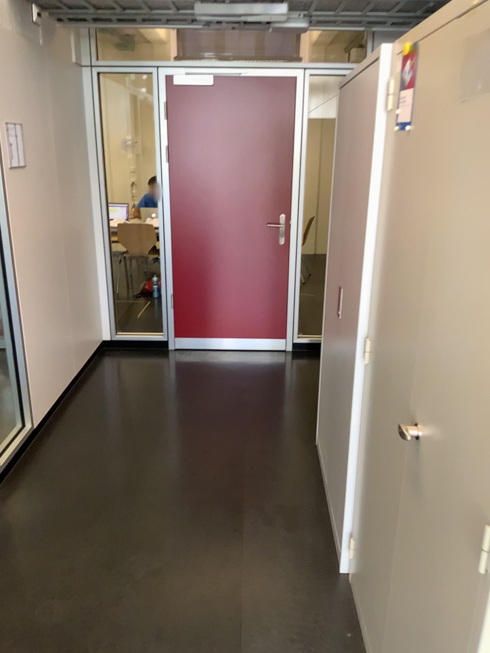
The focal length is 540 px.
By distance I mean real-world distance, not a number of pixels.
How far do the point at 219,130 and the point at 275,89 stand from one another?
494 millimetres

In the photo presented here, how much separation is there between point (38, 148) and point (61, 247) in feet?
2.17

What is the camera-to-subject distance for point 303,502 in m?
2.53

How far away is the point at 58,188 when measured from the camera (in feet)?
11.0

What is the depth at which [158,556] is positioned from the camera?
7.18 feet

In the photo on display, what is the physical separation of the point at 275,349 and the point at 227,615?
2.67 m

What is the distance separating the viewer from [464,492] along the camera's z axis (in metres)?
1.00

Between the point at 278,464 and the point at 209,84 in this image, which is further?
the point at 209,84

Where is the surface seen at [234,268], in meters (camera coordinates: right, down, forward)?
(-0.07, -0.41, 4.32)

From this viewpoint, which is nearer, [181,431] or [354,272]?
[354,272]

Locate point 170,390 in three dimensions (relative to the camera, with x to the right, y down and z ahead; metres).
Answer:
(-0.50, 0.48, 3.69)

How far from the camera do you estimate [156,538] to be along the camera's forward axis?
2289 millimetres

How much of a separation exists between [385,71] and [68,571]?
209 cm

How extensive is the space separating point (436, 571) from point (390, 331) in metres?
0.67

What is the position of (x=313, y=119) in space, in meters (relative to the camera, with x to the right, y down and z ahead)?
(0.52, -1.49, 4.06)

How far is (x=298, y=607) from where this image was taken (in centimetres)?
196

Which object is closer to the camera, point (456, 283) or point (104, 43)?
point (456, 283)

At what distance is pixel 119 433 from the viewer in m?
3.12

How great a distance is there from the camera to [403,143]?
4.74ft

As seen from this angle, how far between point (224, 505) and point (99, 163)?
2755 millimetres

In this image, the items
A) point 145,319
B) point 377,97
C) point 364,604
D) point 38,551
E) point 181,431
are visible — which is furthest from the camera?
point 145,319

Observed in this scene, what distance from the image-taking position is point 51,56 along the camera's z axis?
10.3 feet

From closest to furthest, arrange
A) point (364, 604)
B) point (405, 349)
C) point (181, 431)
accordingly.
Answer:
point (405, 349), point (364, 604), point (181, 431)
